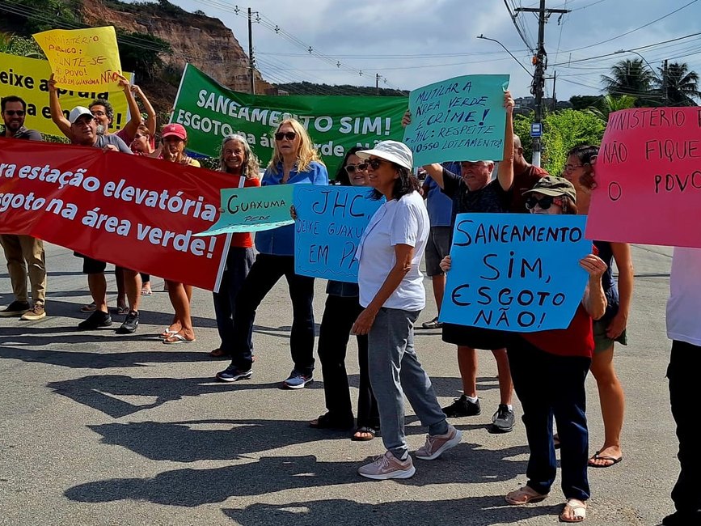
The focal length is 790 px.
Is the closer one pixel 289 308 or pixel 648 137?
pixel 648 137

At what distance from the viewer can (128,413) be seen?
17.1 feet

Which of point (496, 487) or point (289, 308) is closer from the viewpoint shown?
point (496, 487)

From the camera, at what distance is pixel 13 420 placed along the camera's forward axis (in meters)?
4.93

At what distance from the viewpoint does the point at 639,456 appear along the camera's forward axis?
14.8 feet

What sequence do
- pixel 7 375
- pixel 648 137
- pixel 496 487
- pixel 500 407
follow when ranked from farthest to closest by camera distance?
pixel 7 375 → pixel 500 407 → pixel 496 487 → pixel 648 137

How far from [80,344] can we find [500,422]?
391 cm

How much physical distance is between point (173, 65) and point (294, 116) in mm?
66095

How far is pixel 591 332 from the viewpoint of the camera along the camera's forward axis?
146 inches

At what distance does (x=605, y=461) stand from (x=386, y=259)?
5.54 feet

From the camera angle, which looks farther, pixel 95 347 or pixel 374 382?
pixel 95 347

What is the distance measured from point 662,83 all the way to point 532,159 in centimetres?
3887

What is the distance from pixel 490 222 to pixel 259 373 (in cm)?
302

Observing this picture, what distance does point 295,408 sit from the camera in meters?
5.42

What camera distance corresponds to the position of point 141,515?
3656mm

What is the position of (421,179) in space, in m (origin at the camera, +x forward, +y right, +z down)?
(7.62, 0.69, -0.81)

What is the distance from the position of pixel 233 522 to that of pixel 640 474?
2.20 metres

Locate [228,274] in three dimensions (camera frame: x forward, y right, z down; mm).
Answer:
(6547, -1004, 97)

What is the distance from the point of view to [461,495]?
3.95 metres

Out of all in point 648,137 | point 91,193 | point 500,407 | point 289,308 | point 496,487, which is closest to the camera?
point 648,137

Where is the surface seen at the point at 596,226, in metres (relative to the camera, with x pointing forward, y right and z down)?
(3.29, 1.04, -0.15)

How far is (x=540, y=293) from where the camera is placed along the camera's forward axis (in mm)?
3671

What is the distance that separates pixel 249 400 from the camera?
219 inches
